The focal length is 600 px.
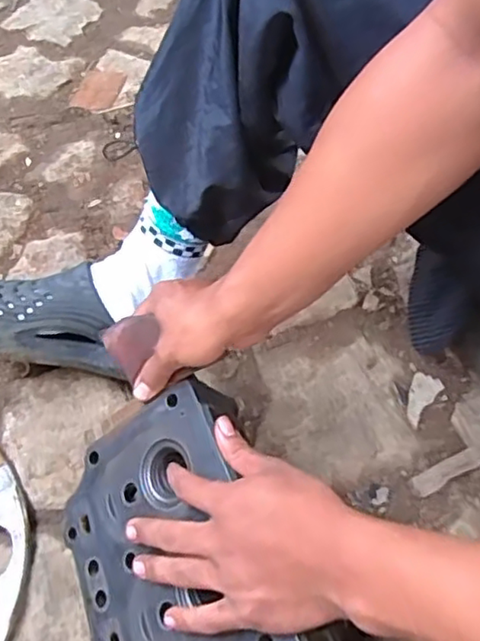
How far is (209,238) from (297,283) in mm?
210

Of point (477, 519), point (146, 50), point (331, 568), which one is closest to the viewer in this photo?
point (331, 568)

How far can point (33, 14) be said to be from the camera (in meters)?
1.056

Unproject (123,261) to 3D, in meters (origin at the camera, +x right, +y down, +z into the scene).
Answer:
(-0.129, -0.069, 0.659)

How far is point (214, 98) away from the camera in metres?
0.516

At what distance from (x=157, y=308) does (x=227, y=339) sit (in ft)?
0.238

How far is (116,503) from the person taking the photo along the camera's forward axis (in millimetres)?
558

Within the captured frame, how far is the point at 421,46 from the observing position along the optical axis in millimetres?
342

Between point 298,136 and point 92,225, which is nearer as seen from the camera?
point 298,136

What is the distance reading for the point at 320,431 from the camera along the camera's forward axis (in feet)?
2.353

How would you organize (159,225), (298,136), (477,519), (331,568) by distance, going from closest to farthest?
(331,568), (298,136), (159,225), (477,519)

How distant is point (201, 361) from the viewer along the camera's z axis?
50.8cm

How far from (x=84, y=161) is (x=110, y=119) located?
0.111 m

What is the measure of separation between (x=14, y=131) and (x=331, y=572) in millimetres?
788

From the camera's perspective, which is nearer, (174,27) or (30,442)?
(174,27)

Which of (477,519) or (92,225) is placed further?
(92,225)

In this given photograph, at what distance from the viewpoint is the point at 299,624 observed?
45.6 centimetres

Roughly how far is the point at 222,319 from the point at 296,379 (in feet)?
0.932

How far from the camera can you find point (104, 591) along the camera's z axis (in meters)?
0.550

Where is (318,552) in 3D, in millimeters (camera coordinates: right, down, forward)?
(44, 133, 429)

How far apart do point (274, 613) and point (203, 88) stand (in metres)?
0.399

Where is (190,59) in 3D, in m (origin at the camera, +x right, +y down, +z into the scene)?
(-0.044, -0.241, 0.518)

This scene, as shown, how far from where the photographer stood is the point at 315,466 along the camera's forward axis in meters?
0.702
